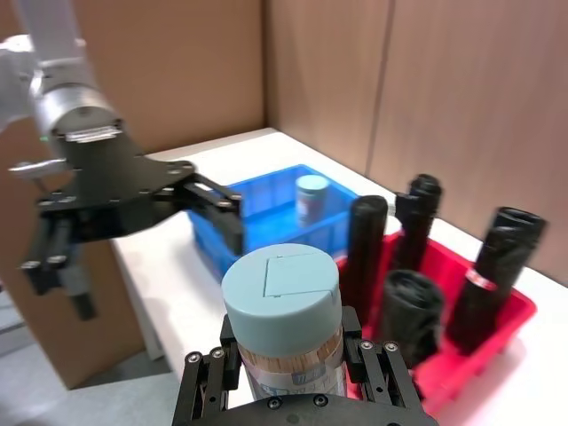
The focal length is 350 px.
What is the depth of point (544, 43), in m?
0.42
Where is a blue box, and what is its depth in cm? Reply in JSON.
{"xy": [269, 194], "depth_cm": 62.0}
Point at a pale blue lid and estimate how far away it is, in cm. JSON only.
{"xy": [280, 288], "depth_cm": 12.8}
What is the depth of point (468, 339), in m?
0.38
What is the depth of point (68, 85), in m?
0.26
